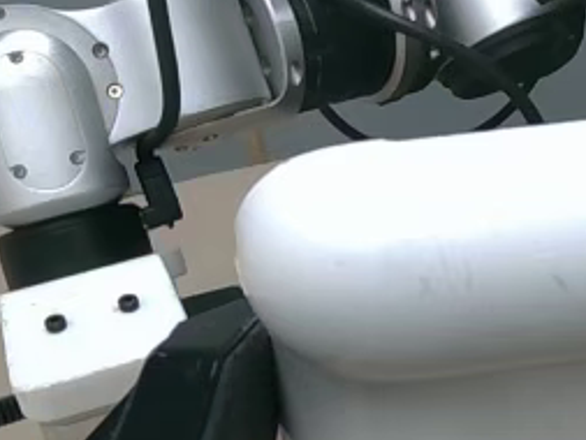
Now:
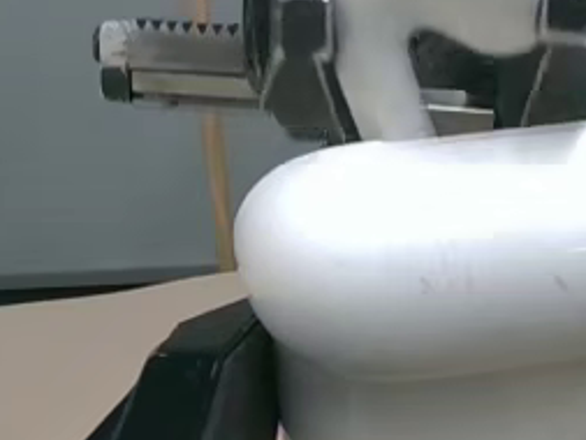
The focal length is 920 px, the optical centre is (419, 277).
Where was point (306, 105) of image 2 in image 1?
on the gripper
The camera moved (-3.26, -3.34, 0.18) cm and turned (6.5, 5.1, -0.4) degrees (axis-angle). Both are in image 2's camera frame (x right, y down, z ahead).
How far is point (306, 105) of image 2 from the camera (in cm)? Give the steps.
In image 1: it moves with the camera, so can't triangulate
Estimated depth ≈ 8.7 cm
